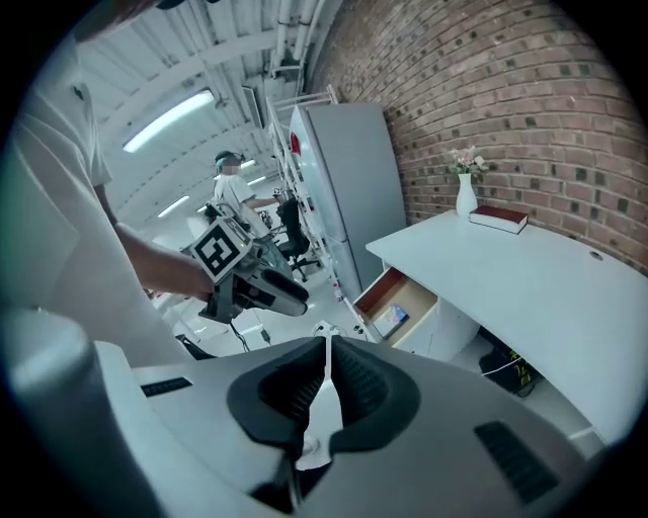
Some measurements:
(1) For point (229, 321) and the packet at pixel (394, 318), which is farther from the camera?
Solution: The packet at pixel (394, 318)
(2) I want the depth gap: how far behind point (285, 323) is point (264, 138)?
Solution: 179 centimeters
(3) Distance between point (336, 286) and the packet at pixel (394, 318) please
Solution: 113 centimeters
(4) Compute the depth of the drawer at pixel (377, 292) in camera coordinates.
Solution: 73 centimeters
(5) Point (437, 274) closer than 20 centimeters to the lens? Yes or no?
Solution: No
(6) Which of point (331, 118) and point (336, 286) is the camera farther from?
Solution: Point (336, 286)
